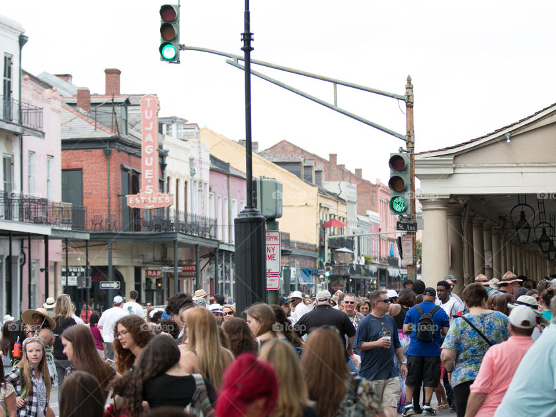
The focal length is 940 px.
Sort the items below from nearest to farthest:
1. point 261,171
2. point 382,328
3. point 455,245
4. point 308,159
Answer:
point 382,328
point 455,245
point 261,171
point 308,159

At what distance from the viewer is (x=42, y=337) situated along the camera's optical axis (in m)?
10.2

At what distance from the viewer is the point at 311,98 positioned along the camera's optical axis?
1442 cm

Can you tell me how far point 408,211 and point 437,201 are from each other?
537 centimetres

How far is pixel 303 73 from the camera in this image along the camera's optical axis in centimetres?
1404

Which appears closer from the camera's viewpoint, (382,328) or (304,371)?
(304,371)

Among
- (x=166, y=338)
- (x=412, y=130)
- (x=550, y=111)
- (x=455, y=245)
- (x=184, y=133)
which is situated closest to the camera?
(x=166, y=338)

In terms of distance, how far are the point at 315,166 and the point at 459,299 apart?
65.5 metres

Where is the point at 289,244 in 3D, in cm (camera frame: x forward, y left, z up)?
(6350, -81, -242)

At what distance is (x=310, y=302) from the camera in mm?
21312

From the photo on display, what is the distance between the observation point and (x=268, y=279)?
40.6 ft

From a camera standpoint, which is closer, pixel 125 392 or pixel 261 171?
pixel 125 392

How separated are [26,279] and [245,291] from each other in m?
21.4

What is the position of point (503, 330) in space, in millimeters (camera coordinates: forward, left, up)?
(8502, -2048, -1105)

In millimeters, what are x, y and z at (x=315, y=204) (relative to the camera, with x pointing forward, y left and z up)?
(69505, -2750, 295)

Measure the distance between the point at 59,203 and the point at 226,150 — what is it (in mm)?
30958

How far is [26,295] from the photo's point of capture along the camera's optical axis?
31154 mm

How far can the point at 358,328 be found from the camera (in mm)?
11094

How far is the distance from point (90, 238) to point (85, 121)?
18.7ft

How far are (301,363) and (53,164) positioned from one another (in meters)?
30.4

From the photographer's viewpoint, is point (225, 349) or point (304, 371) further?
point (225, 349)

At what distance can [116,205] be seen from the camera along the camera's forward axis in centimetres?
3946

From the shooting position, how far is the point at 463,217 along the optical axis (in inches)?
908
